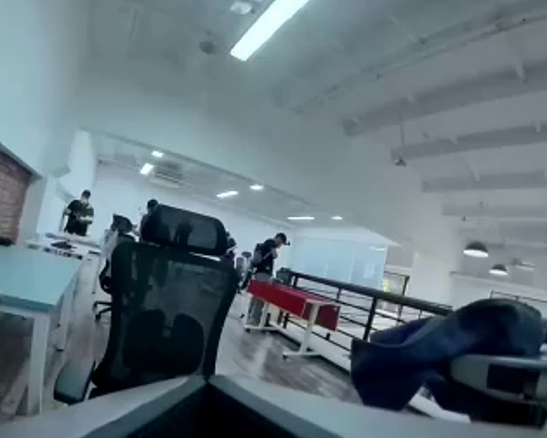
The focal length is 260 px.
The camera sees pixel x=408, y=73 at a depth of 3.030 meters.
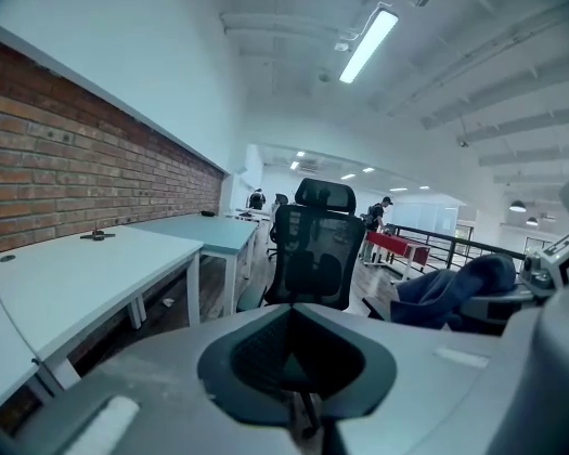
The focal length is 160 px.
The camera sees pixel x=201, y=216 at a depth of 1.789 meters.
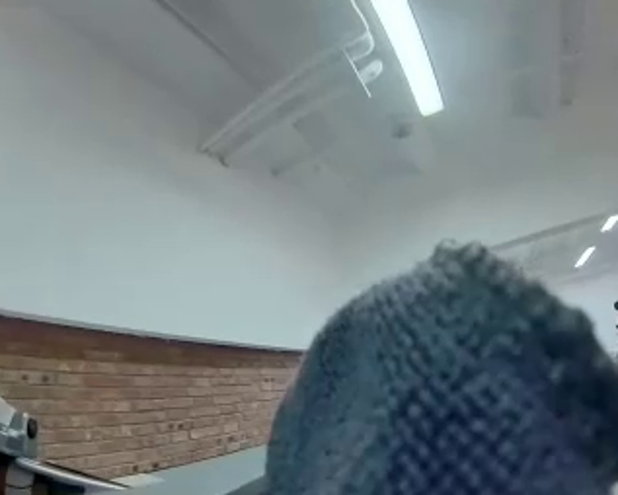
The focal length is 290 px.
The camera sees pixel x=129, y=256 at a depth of 1.416 meters.
